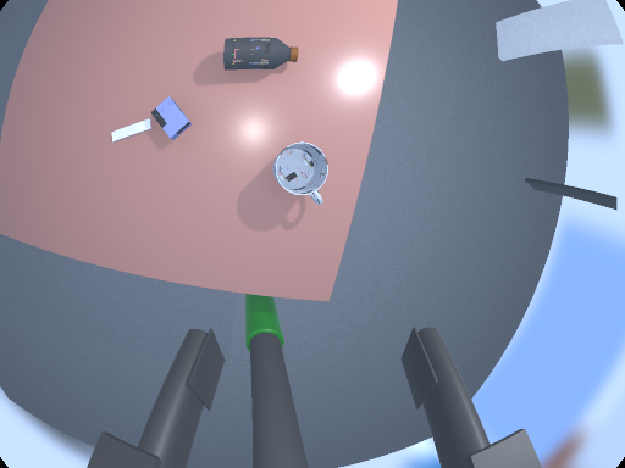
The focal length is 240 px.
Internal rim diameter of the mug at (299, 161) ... 8.2 cm
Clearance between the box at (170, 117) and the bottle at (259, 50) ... 10.4 cm
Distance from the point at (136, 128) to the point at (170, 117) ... 8.3 cm
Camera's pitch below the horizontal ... 69°
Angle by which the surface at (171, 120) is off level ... 0°
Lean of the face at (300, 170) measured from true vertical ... 90°
